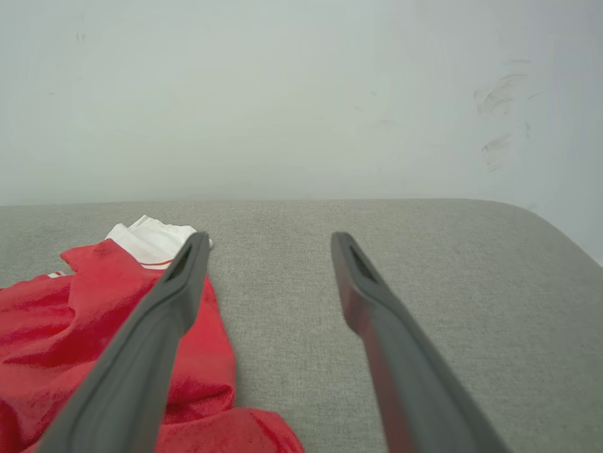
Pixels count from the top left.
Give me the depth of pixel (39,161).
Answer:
62 centimeters.
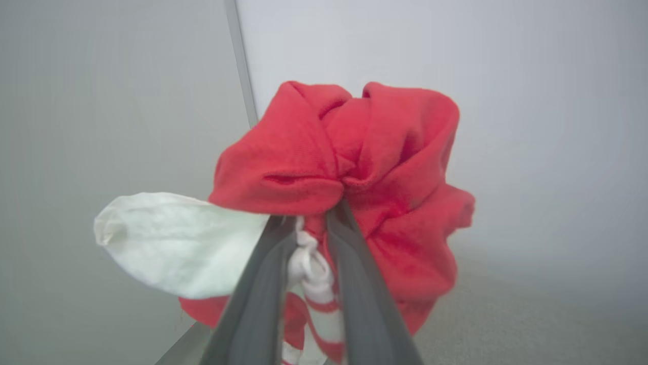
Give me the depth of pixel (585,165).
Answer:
37 centimeters.
